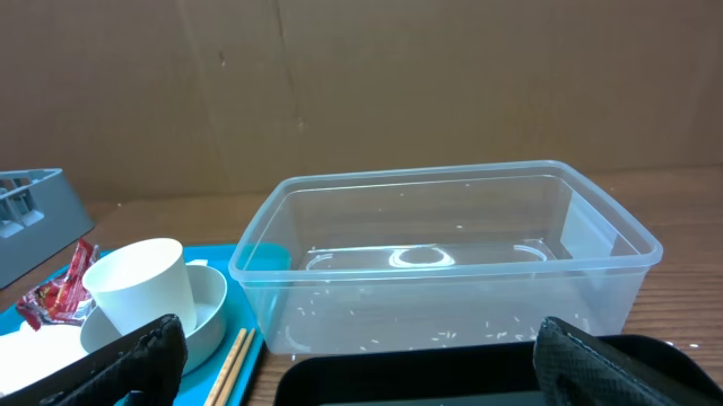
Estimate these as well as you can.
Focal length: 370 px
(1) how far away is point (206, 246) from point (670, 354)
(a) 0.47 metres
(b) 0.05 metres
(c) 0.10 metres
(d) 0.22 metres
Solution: a
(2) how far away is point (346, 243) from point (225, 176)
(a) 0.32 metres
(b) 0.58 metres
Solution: a
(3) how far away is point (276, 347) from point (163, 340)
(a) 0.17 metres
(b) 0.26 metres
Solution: b
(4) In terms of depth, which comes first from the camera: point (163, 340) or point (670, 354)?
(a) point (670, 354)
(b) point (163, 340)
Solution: b
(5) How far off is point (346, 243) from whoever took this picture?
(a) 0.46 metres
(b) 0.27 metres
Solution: a
